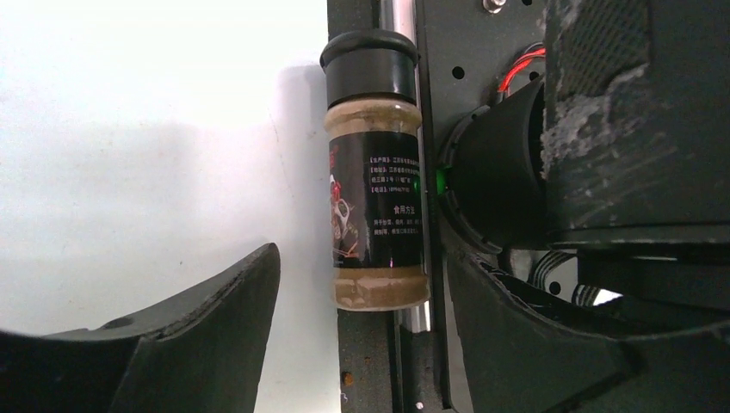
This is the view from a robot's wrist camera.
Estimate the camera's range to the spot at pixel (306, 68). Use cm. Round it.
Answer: 17
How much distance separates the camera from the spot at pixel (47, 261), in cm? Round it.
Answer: 14
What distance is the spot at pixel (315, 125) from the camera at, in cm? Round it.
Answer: 16
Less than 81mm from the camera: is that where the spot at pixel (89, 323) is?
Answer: No
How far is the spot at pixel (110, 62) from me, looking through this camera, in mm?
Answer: 148
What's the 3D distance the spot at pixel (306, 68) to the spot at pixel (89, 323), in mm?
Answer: 134
